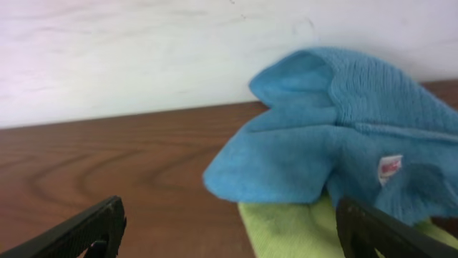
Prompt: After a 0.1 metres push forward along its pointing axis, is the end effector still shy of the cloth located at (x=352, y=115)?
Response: yes

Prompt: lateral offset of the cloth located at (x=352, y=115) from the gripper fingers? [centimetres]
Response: 12.8 centimetres right

